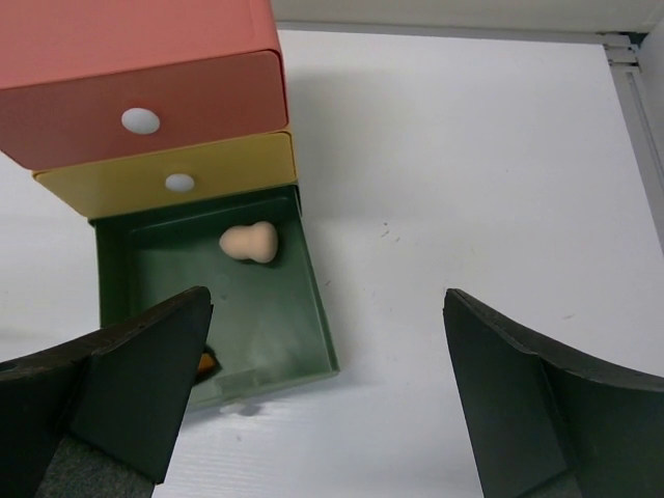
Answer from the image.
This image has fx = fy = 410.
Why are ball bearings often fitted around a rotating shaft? They reduce friction so the shaft can turn smoothly while being supported.
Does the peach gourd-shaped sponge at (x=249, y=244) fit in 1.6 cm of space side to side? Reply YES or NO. NO
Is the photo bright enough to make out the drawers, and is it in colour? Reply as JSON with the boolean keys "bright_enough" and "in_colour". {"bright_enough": true, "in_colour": true}
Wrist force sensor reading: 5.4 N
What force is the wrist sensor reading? 5.4 N
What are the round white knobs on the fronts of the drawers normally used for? Pulling the drawers open
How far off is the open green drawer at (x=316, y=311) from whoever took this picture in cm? Approximately 39.4 cm
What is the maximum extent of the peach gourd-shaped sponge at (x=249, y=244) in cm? Approximately 5.8 cm
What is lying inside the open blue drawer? The open drawer is green, not blue; it holds a peach-coloured, gourd-shaped item and a partly hidden dark and orange item.
